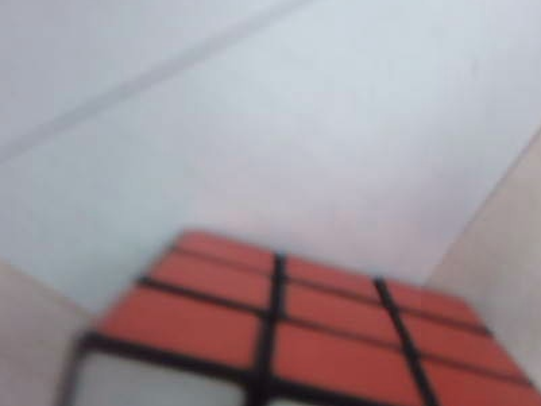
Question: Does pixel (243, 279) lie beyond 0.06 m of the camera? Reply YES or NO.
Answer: YES.

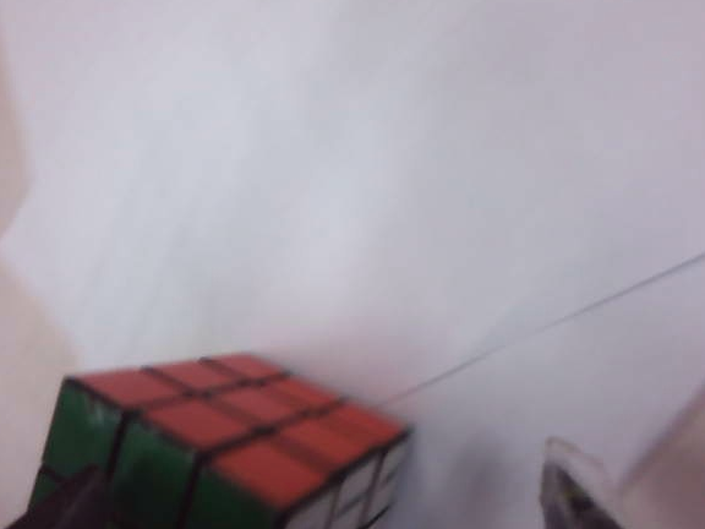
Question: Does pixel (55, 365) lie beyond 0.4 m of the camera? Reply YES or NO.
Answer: NO.

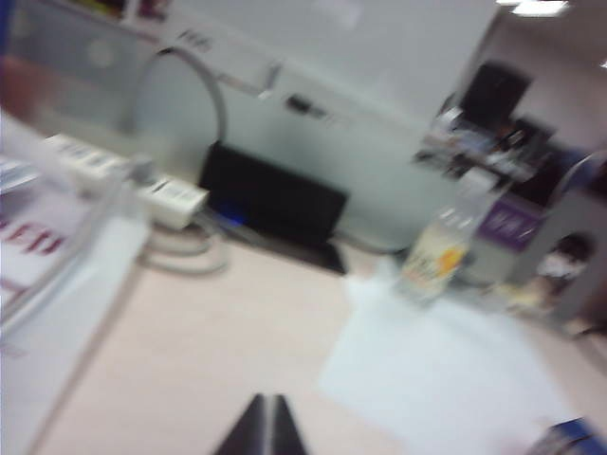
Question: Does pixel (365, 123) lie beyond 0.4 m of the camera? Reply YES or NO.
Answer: YES.

